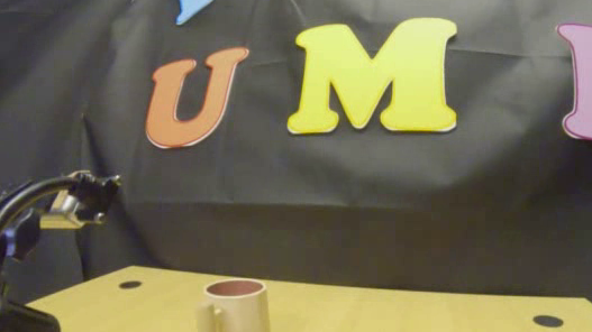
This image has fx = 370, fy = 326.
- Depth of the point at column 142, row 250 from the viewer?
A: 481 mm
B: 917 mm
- B: 917 mm
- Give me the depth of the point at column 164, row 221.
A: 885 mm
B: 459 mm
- A: 885 mm
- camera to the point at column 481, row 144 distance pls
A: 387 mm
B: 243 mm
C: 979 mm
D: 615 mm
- D: 615 mm
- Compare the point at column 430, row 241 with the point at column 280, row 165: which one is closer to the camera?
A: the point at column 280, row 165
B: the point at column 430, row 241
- B: the point at column 430, row 241
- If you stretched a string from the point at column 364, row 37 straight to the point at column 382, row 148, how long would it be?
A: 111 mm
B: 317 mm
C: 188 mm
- B: 317 mm
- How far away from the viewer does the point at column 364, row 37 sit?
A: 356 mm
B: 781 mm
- B: 781 mm
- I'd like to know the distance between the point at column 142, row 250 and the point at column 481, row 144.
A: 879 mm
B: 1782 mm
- A: 879 mm
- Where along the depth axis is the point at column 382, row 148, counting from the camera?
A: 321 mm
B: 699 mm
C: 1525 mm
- B: 699 mm
